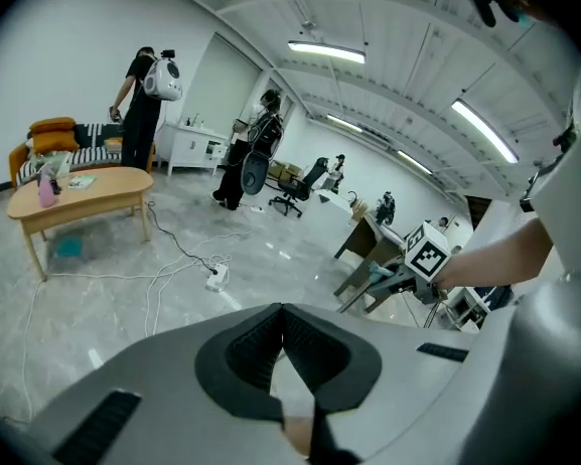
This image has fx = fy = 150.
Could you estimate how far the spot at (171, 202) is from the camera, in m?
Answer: 1.416m
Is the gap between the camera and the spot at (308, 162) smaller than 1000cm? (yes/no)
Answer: yes
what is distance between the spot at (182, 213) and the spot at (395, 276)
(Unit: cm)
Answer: 175.1cm
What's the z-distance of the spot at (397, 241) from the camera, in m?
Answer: 1.192m
